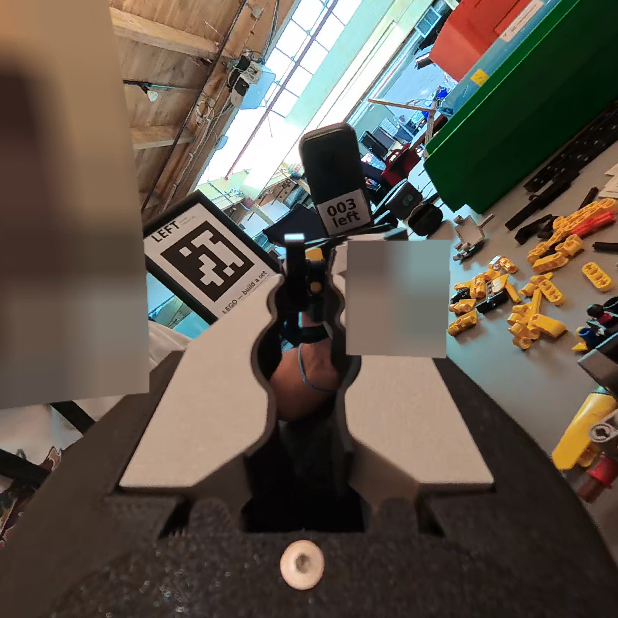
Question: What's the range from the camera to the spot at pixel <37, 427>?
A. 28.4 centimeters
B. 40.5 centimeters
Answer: A. 28.4 centimeters

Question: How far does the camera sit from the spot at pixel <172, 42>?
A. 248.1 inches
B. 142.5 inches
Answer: B. 142.5 inches

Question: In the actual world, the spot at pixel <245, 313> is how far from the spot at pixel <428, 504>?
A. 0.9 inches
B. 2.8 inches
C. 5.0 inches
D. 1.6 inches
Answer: B. 2.8 inches

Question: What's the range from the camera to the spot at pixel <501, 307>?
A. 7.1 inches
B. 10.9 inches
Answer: B. 10.9 inches

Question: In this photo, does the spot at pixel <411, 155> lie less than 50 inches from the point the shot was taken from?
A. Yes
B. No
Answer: B. No

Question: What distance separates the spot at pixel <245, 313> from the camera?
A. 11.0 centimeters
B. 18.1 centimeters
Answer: A. 11.0 centimeters

